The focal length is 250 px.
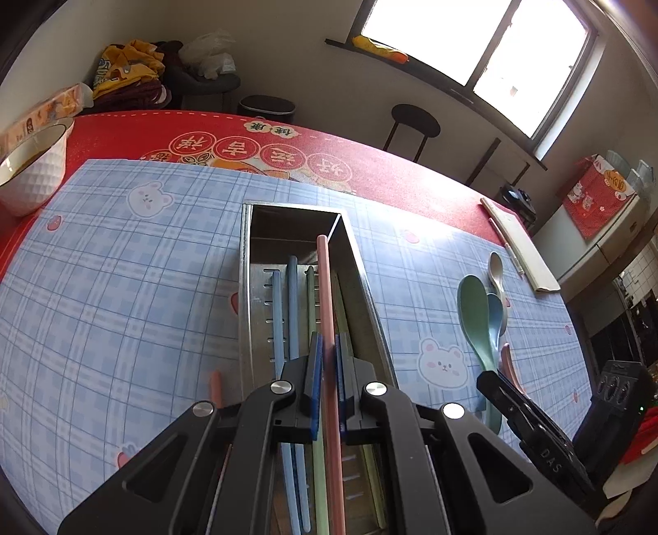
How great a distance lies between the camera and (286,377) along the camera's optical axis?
0.089 meters

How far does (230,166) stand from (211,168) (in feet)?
0.087

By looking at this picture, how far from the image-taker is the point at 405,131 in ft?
3.453

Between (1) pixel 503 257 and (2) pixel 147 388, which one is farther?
(1) pixel 503 257

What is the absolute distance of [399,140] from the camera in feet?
3.591

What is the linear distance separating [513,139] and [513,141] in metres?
0.011

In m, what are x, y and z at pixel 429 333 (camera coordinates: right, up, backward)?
(0.103, -0.060, -0.234)

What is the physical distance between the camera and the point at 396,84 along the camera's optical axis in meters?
0.884

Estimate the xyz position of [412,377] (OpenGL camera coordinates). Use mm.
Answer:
(75, -91, -200)

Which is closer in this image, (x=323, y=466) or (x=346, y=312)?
(x=323, y=466)

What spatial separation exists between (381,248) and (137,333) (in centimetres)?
25.8

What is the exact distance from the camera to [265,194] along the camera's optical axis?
0.919 ft

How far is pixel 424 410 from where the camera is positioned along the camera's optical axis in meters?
0.073

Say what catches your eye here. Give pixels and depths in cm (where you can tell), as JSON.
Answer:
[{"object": "checked blue cloth", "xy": [123, 296], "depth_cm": 15.8}, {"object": "steel tray", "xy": [366, 296], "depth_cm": 18.6}, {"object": "pink chopstick", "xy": [329, 329]}, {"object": "white bowl", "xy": [33, 173]}]

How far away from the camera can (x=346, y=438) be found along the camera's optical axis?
0.222 feet

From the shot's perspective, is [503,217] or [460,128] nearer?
[503,217]

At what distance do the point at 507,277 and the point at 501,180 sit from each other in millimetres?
1359

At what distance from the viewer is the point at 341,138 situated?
454mm
